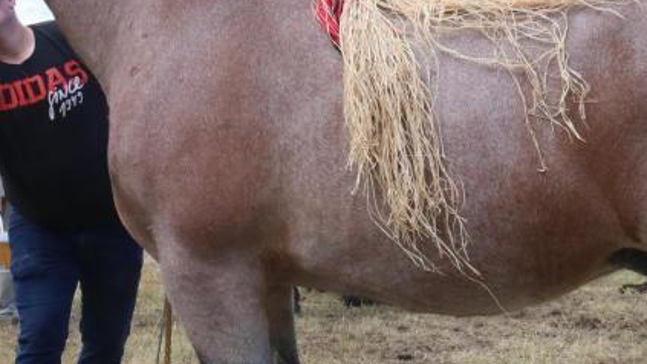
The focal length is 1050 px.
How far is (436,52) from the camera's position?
9.57 ft

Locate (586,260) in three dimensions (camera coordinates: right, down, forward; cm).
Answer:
(75, 23, 295)

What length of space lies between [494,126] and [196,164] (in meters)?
0.86

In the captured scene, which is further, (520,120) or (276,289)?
(276,289)

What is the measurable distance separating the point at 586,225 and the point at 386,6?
86cm

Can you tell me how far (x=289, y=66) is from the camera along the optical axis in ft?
9.90

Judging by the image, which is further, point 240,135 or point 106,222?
point 106,222

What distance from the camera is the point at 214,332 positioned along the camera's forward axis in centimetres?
322

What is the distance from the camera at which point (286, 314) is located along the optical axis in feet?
11.9

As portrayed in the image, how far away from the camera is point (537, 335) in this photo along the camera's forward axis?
294 inches

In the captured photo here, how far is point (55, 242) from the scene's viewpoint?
4220 mm

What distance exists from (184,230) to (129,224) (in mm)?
317

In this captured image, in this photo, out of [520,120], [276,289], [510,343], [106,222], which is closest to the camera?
[520,120]

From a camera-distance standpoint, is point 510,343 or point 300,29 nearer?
point 300,29

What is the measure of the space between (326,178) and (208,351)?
721mm

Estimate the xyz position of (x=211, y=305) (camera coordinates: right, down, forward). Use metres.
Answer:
(-0.34, 0.37, 3.19)

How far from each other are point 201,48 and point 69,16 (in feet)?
2.06

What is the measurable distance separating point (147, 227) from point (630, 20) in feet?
5.14

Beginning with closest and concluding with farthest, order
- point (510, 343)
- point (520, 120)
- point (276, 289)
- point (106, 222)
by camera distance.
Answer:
point (520, 120), point (276, 289), point (106, 222), point (510, 343)

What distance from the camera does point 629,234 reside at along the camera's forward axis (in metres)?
2.84

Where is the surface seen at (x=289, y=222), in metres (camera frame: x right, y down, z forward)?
(-0.10, 0.12, 3.03)

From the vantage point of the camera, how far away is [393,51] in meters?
2.86

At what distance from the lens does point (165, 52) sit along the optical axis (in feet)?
10.4
